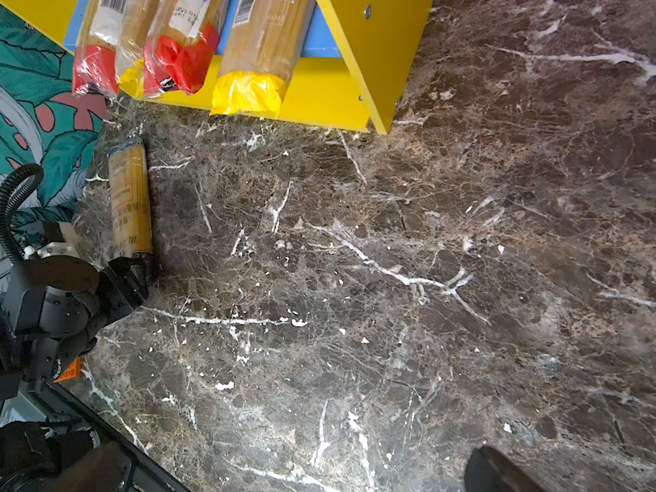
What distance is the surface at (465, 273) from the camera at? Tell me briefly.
Estimated at 37.7 cm.
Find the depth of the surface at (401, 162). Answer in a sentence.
The camera is 42.8 cm from the surface at (401, 162).
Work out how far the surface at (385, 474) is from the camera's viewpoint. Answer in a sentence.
That's 36.0 cm.
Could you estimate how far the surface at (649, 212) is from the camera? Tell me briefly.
Approximately 33.8 cm.
